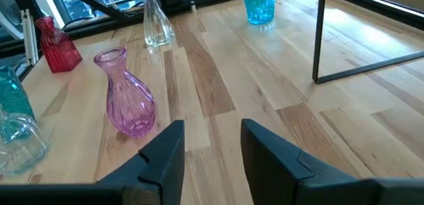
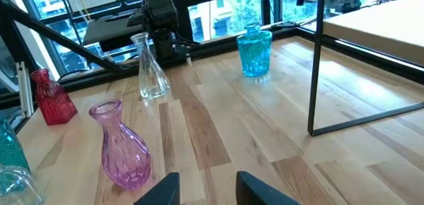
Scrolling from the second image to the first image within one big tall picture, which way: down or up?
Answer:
Down
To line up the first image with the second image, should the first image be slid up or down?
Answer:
Down
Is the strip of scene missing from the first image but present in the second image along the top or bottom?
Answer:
Top
